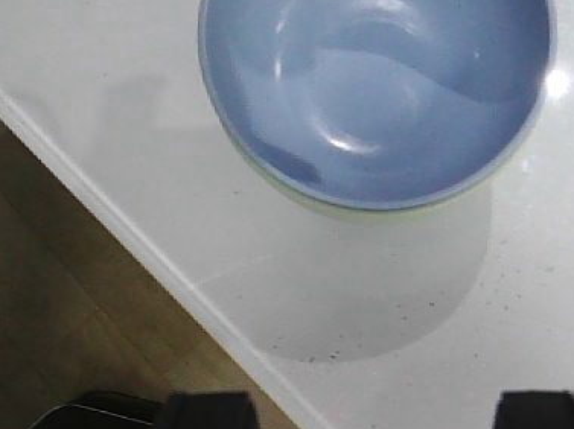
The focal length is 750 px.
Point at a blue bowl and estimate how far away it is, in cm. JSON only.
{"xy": [375, 29], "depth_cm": 33.9}
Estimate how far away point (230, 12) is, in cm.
29.6
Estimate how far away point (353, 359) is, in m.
0.320
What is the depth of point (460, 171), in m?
0.301
